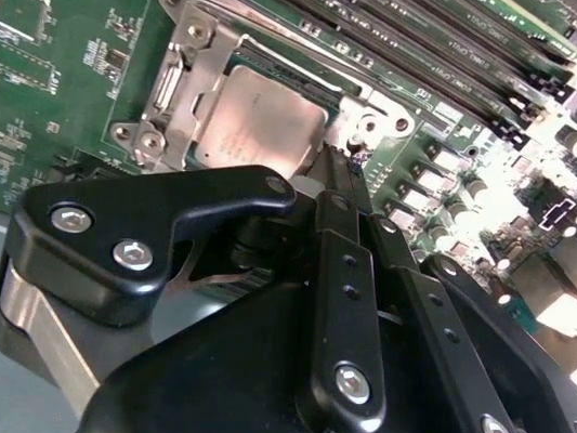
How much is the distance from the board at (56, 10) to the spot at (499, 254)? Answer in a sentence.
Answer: In the real scene, the board at (56, 10) and the spot at (499, 254) are separated by 19.8 cm, point to point.
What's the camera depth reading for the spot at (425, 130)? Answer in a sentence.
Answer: In this image, the depth of the spot at (425, 130) is roughly 16.5 cm.
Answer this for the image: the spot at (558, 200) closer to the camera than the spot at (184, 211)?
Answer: no
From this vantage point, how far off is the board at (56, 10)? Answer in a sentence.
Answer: The depth of the board at (56, 10) is 14.7 cm.
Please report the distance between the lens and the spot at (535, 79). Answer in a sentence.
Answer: Along the camera's viewing axis, the spot at (535, 79) is 14.7 cm out.
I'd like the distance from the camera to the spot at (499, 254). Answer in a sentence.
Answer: From the lens, the spot at (499, 254) is about 18.6 cm away.
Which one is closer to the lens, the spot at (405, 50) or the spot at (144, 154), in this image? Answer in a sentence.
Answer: Checking the spot at (405, 50) against the spot at (144, 154), the one with less depth is the spot at (405, 50).
